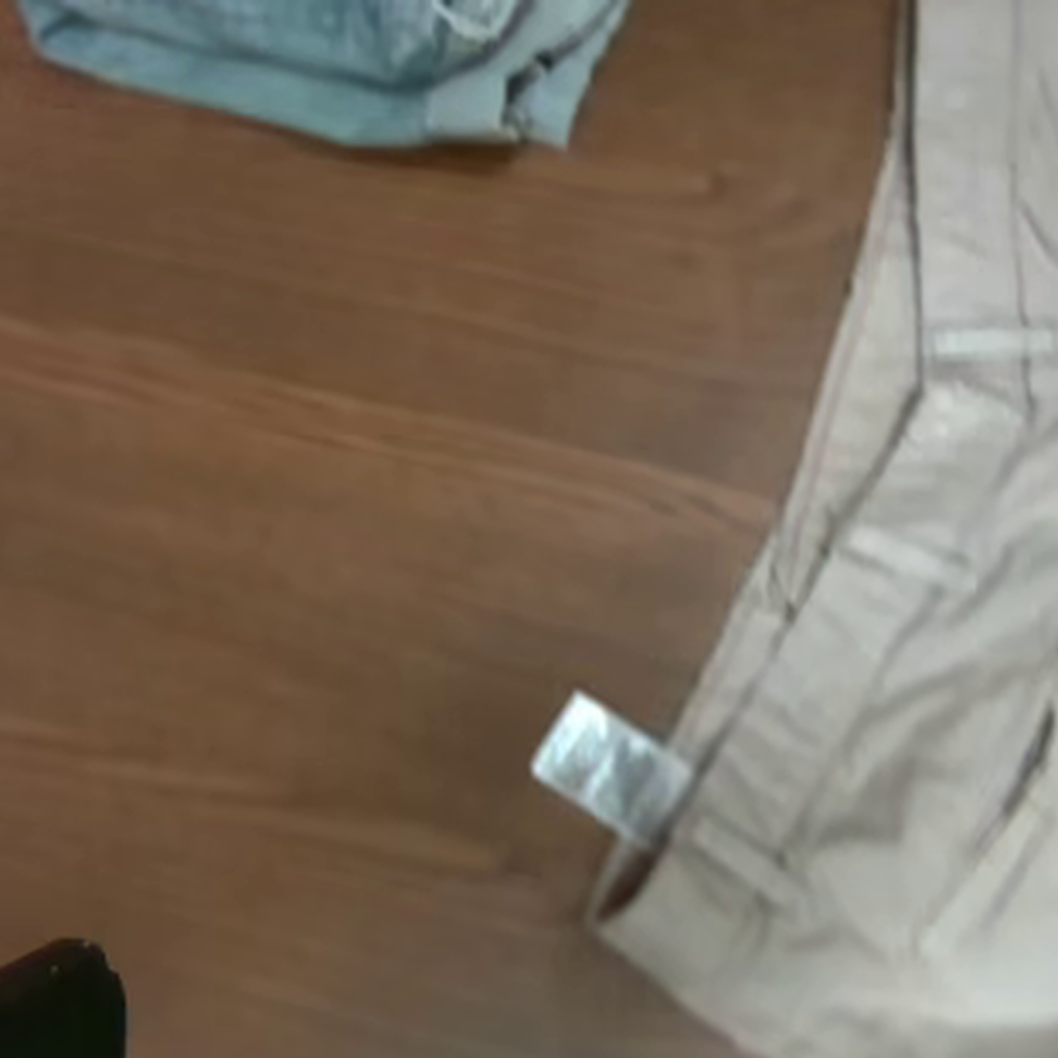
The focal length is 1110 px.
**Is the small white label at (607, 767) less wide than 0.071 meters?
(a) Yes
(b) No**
(a) Yes

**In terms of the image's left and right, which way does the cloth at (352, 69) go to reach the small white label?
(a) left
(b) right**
(b) right

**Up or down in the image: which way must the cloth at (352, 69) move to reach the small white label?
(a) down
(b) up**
(a) down

